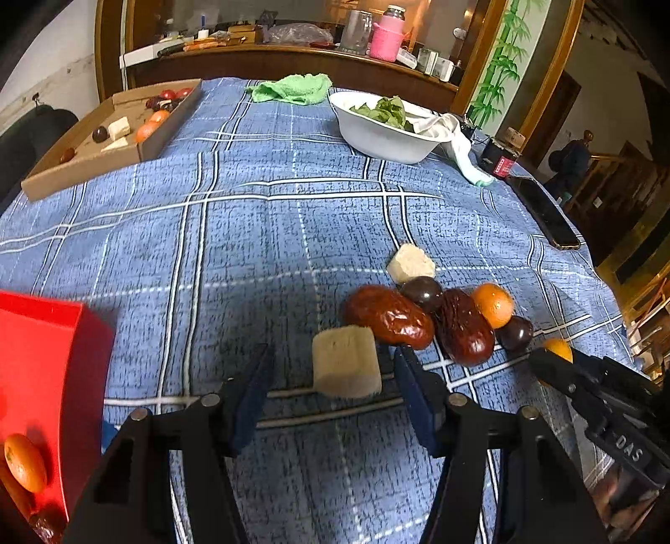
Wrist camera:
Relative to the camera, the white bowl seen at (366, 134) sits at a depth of 23 centimetres.
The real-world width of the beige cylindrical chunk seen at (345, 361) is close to 3 centimetres.
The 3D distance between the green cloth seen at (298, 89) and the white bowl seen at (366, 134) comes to 22 centimetres.
